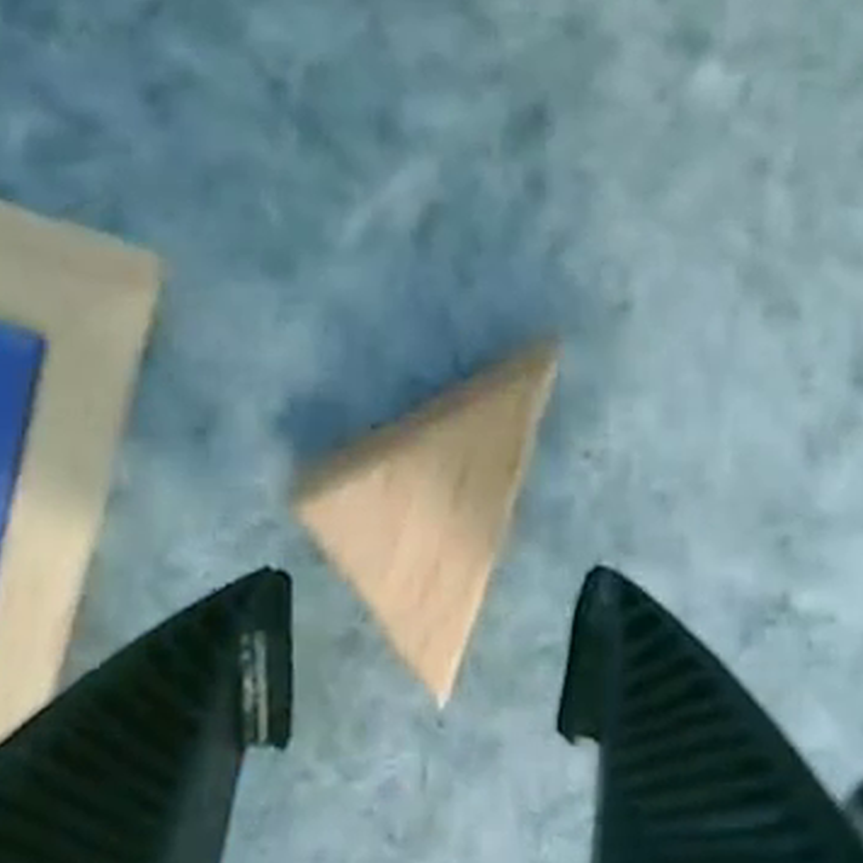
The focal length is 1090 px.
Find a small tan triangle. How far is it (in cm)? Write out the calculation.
Location: (410, 507)
Edge pixels: (322, 464), (508, 528)
Size in pixels = √((508 − 322)² + (528 − 464)²) = 197 px
Physical size ≈ 2.2 cm
Distance = focal length × physical size / size in pixels = 1090 × 2.2 / 197 = 12.2 cm
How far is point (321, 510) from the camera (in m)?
0.122
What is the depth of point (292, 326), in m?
0.122
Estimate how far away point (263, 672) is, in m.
0.114
